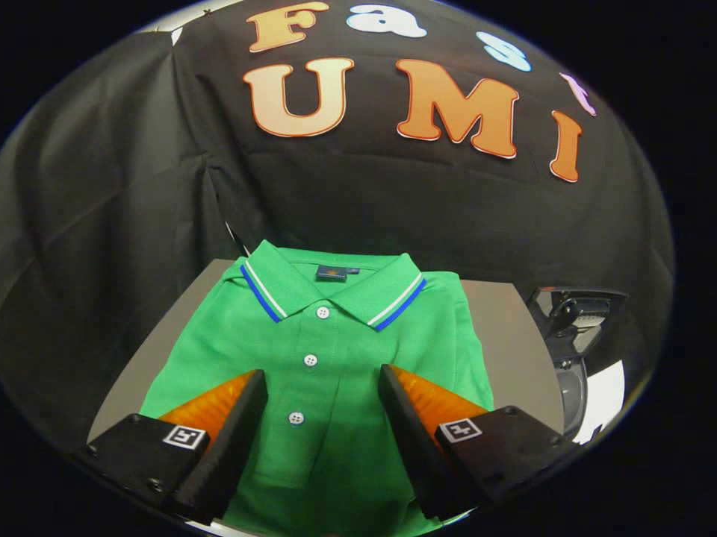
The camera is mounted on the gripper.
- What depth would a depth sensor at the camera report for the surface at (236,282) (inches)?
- 8.8 inches
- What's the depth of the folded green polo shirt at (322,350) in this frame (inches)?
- 6.5 inches
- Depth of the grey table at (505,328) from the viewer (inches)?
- 9.1 inches
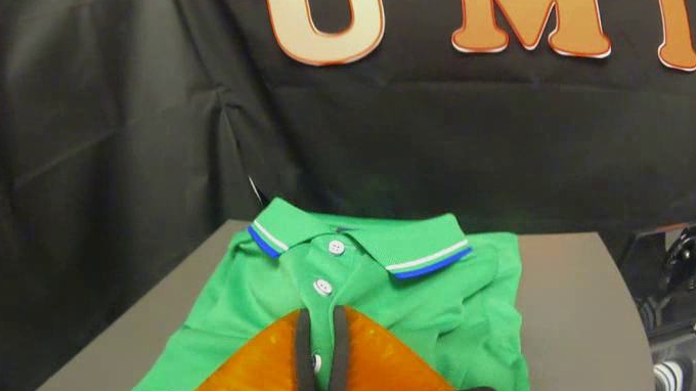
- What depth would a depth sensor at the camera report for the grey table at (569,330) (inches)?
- 7.1 inches
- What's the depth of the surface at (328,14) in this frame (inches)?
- 27.3 inches
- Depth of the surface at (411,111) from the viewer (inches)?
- 30.3 inches
